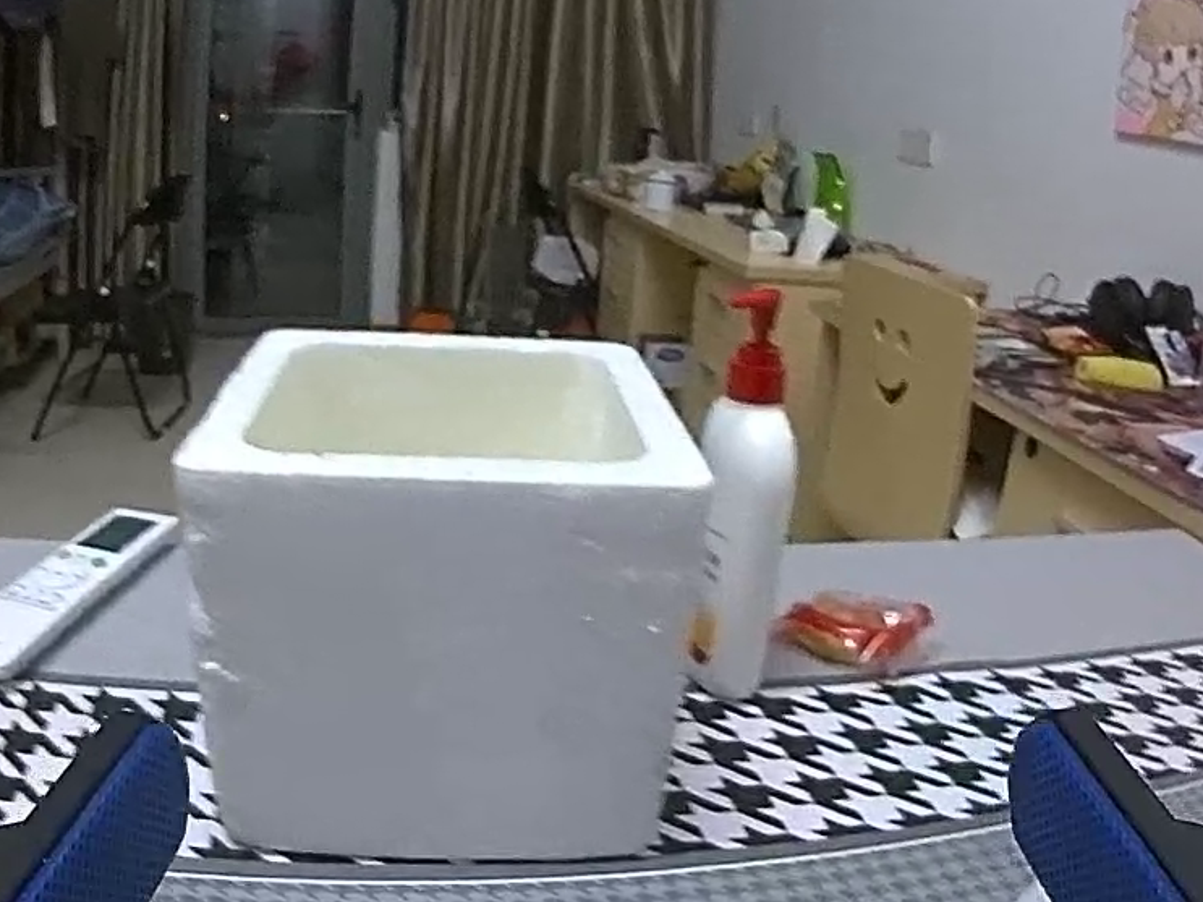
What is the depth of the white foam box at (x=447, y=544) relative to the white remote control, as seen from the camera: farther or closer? closer
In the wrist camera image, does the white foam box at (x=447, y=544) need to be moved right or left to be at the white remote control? left
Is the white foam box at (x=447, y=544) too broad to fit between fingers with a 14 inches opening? no
